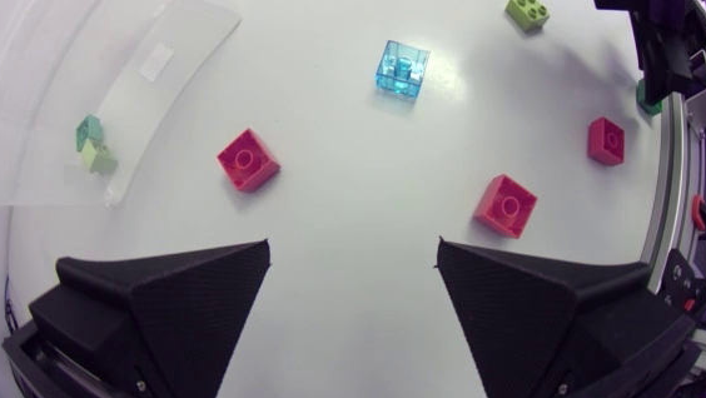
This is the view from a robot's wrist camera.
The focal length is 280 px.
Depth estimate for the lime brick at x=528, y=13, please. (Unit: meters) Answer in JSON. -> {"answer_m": 0.176}
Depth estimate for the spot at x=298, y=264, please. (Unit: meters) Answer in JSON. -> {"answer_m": 0.194}
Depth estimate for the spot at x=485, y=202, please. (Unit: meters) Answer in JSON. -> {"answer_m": 0.174}
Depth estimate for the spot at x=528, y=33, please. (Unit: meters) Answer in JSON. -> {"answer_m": 0.194}
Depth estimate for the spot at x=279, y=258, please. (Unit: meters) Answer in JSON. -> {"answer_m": 0.195}
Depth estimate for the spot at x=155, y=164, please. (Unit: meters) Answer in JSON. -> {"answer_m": 0.212}
